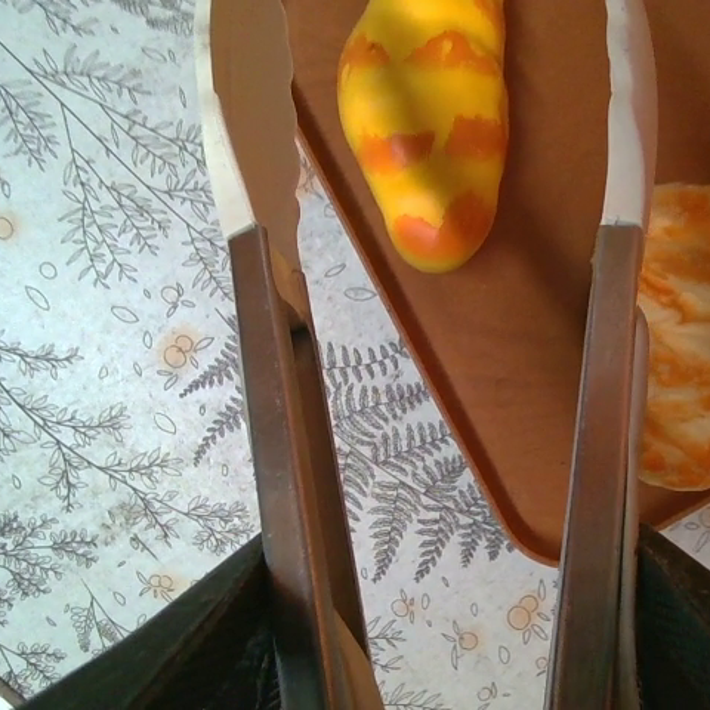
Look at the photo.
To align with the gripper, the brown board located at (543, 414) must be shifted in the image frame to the left.
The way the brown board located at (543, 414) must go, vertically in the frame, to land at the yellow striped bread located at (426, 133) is up.
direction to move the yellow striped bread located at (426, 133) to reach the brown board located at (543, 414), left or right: right
